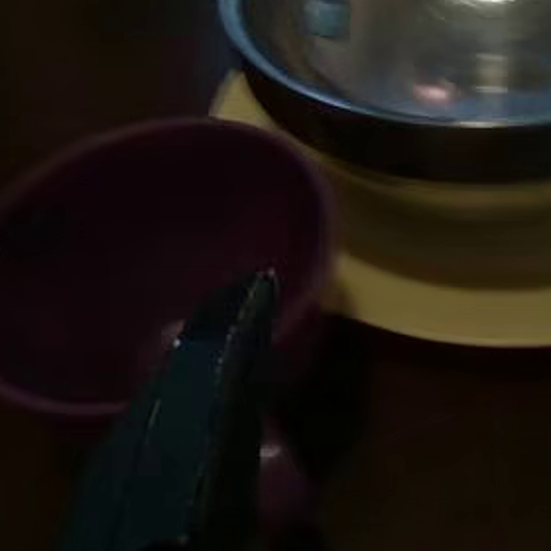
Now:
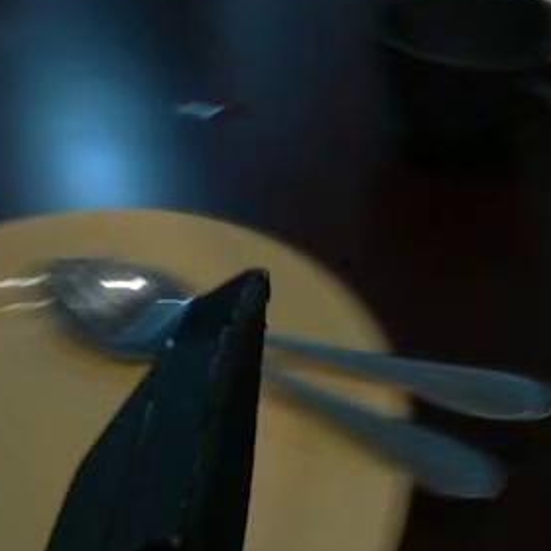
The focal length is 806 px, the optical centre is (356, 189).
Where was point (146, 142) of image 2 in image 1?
out of view
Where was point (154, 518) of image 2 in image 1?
on the gripper
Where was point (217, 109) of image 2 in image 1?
out of view
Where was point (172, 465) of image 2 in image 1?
on the gripper
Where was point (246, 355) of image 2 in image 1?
on the gripper
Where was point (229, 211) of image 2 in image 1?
out of view
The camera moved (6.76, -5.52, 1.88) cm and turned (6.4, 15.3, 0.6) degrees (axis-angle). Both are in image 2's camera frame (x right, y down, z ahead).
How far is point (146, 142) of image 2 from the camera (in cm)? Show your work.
Same point in image 1: out of view, so can't triangulate
Depth by eye ~ 41.0 cm
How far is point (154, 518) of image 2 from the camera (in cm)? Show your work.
Same point in image 1: it moves with the camera, so can't triangulate
Depth by eye ~ 6.6 cm
